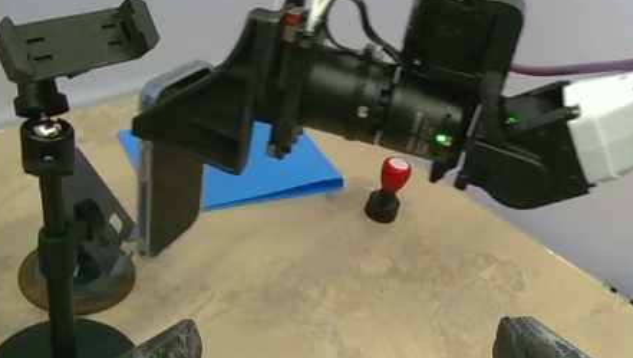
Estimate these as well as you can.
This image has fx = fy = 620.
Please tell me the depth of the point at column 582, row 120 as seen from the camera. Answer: About 35.6cm.
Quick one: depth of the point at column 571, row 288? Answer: 72.5cm.
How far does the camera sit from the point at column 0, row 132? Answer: That's 71.1cm.
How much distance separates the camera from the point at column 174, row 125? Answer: Roughly 40.1cm from the viewpoint.
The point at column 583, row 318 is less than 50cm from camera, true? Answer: nope
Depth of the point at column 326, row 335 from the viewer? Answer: Its depth is about 57.7cm.
